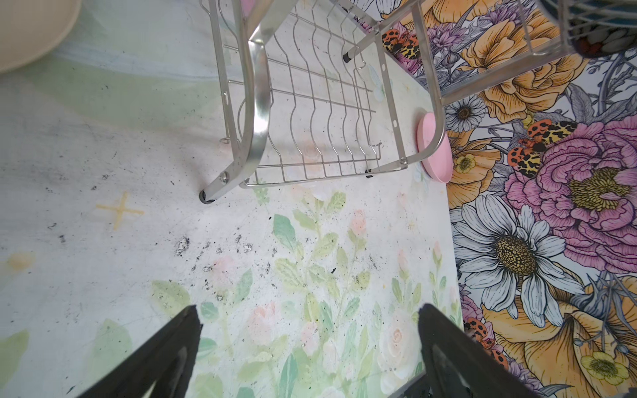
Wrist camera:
Along the camera's viewing axis, the point at (496, 163) is 69.2 cm out.
Seen from the camera, the point at (549, 145) lies at a depth of 60.8 cm.
The point at (48, 260) appears at a camera distance of 16.8 cm.
Comparing the point at (336, 286) with the point at (49, 260), the object at greater depth is the point at (336, 286).
